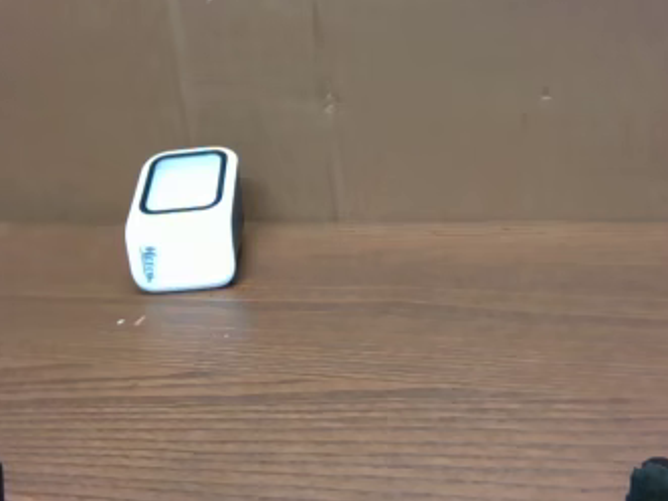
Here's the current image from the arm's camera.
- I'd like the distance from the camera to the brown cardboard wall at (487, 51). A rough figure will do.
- Roughly 22 in from the viewpoint.
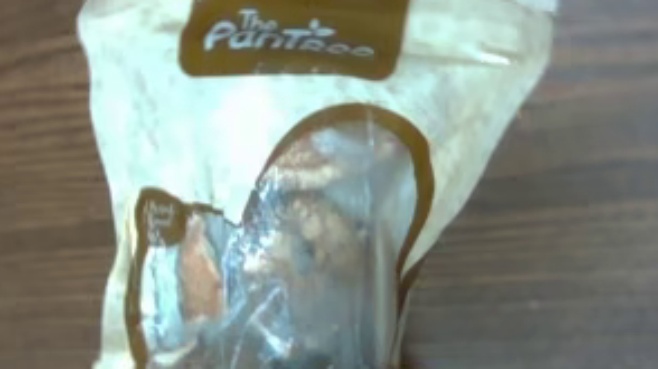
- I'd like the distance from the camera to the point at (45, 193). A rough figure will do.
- Roughly 11 in from the viewpoint.
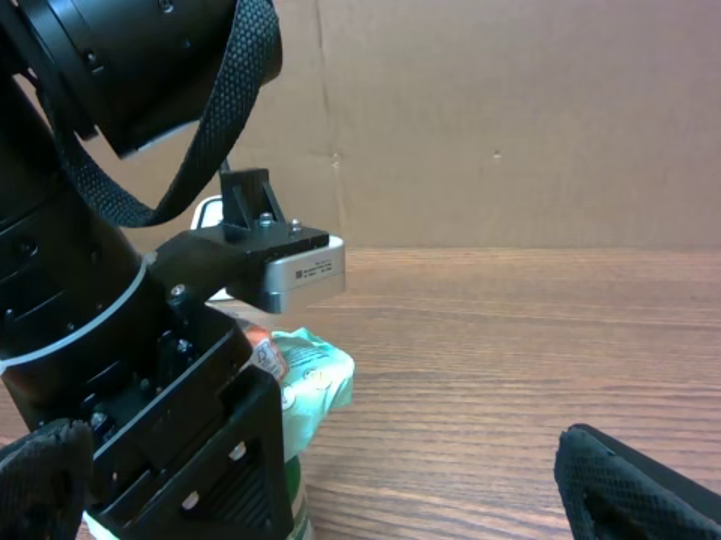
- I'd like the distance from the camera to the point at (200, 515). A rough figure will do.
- Roughly 6 in from the viewpoint.
